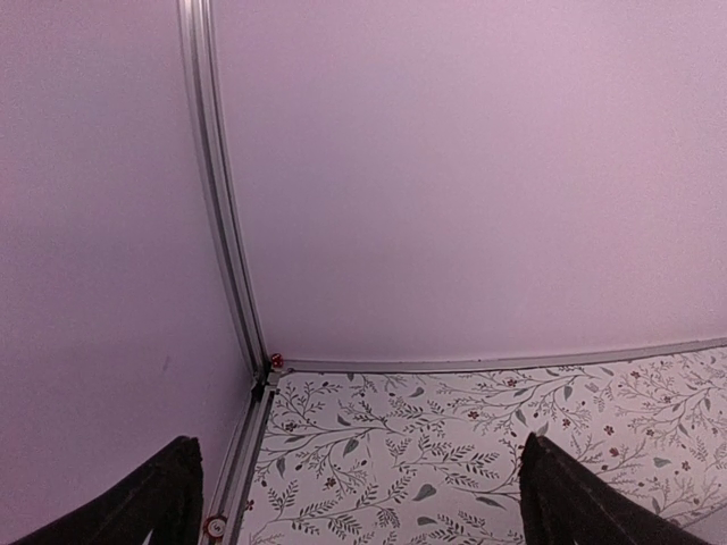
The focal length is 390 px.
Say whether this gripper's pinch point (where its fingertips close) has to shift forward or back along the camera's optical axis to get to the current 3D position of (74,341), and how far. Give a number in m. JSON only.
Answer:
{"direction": "forward", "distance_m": 0.147}

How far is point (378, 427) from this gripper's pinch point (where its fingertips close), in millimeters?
444

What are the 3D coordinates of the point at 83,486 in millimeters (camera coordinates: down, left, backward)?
(177, 223, -222)

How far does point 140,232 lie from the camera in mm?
333

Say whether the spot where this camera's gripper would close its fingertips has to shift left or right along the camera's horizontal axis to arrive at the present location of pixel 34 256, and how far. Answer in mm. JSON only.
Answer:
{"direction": "left", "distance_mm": 224}

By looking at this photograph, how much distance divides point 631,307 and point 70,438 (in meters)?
0.77

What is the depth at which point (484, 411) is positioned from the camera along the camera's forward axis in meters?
0.51

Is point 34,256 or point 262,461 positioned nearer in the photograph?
point 34,256

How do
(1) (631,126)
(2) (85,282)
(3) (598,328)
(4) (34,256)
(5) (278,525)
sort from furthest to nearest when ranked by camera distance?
(3) (598,328) → (1) (631,126) → (5) (278,525) → (2) (85,282) → (4) (34,256)

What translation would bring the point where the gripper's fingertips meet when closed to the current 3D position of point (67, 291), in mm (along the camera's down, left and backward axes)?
(-34, 223, -143)

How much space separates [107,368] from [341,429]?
0.33 meters

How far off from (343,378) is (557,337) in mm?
362

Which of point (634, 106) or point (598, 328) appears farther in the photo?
point (598, 328)

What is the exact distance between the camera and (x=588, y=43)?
1.208ft

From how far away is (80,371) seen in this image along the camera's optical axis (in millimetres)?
244

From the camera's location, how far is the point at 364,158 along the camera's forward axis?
467 millimetres

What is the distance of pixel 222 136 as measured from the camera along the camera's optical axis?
44.9 cm

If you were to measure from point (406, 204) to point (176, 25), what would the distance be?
14.29 inches

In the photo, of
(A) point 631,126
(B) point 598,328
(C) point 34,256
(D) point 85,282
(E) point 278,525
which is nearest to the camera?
(C) point 34,256

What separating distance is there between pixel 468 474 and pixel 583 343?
32.7 centimetres

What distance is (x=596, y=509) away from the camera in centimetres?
5.6

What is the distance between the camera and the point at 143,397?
1.079ft

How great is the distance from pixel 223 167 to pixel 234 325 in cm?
24.2

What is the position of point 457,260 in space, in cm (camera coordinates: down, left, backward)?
(-1.0, -13.5, -52.9)

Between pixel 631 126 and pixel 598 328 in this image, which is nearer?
pixel 631 126

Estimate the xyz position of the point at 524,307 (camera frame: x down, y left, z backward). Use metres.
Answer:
(0.061, -0.254, -0.562)

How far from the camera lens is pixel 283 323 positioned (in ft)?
1.98
